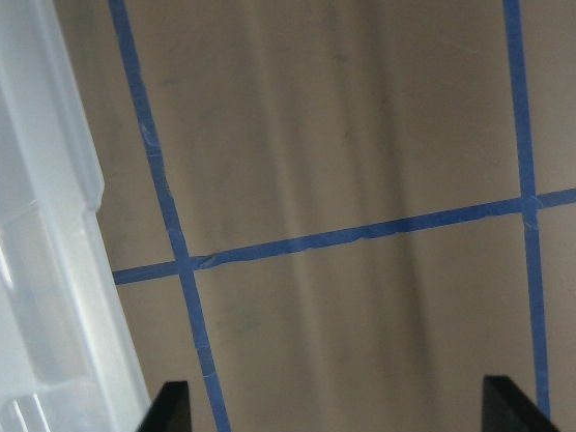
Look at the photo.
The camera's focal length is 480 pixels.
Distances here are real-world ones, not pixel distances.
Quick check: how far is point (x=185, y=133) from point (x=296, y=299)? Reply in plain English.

Just about 13.6 cm.

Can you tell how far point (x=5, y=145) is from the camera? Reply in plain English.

That's 31.0 cm.

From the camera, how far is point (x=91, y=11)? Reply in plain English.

29.4 cm from the camera.

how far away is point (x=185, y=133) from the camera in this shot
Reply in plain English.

Roughly 31.1 cm.

